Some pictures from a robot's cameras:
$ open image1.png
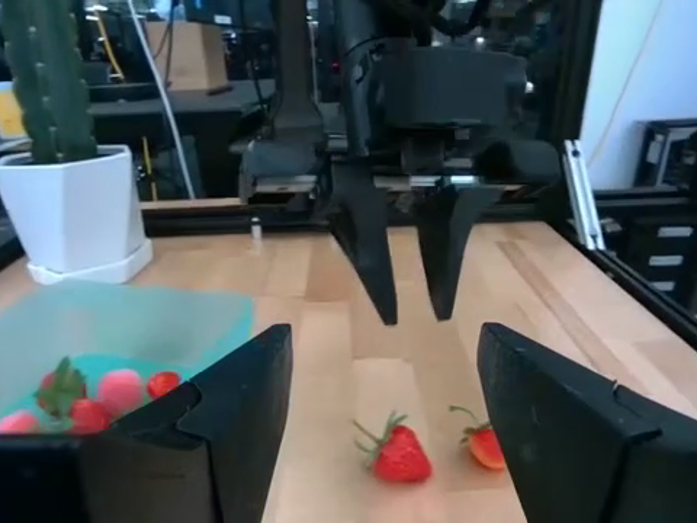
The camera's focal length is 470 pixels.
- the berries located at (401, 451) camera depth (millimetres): 273
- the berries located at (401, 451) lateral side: right
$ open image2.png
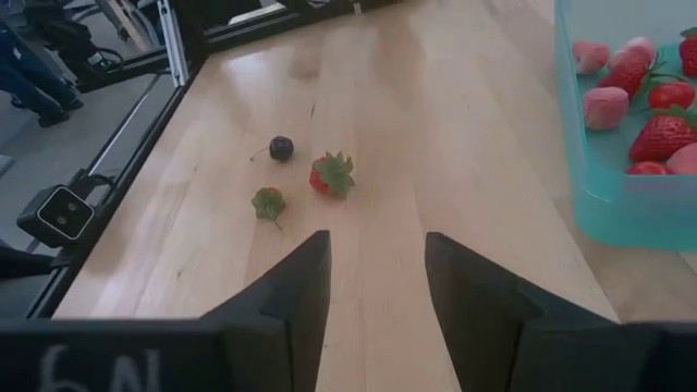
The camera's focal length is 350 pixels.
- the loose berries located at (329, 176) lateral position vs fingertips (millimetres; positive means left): +26
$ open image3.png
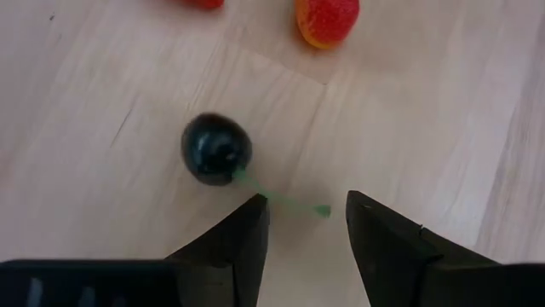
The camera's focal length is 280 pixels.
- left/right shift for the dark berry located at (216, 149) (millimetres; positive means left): +30
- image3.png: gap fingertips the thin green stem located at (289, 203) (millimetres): 4
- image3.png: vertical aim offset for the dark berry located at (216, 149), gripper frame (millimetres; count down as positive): -25
